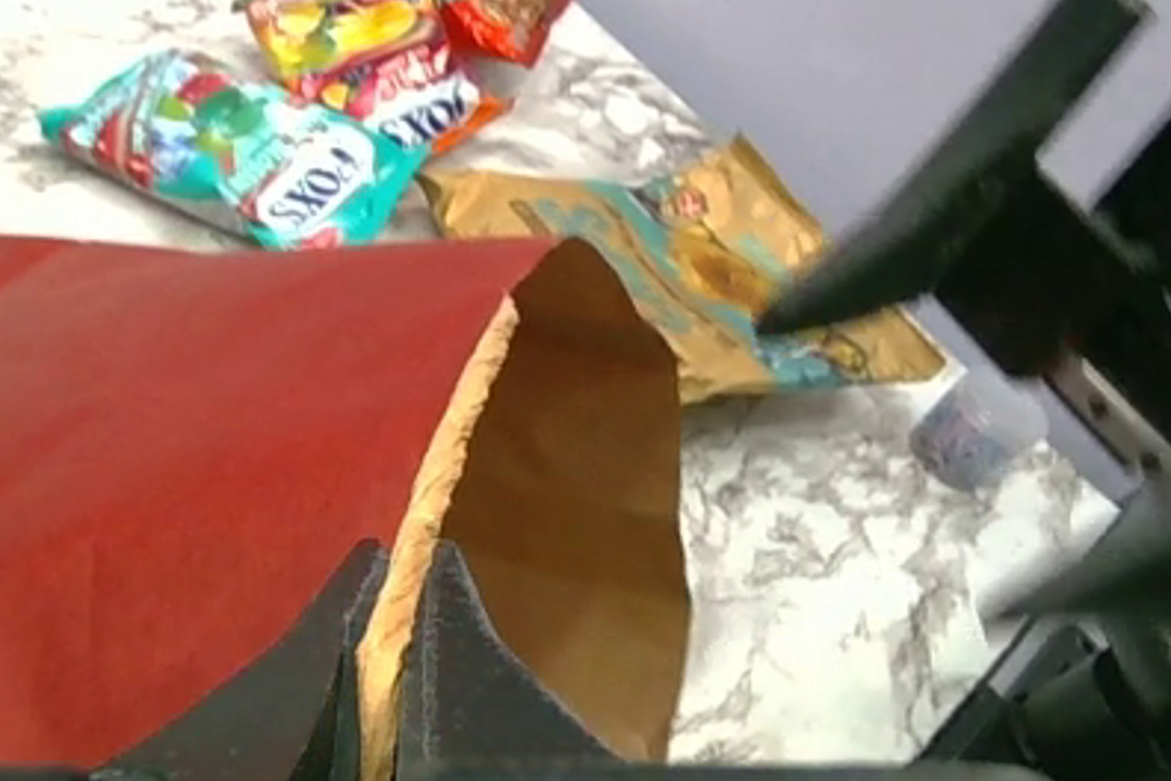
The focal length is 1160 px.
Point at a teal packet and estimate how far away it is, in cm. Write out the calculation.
Pixel: (282, 170)
Opposite edges: (93, 92), (388, 215)
Apparent size = √((388 - 93)² + (215 - 92)²) = 320 px
Actual size ≈ 16.2 cm
Distance = focal length · actual size / apparent size = 1160 · 16.2 / 320 = 58.7 cm
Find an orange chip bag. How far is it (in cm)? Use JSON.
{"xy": [498, 13], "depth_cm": 76.6}
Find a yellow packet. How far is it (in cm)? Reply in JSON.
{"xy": [702, 241], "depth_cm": 73.6}
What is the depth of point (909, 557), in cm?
65.6
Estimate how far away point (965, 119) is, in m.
0.301
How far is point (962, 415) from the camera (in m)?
0.703
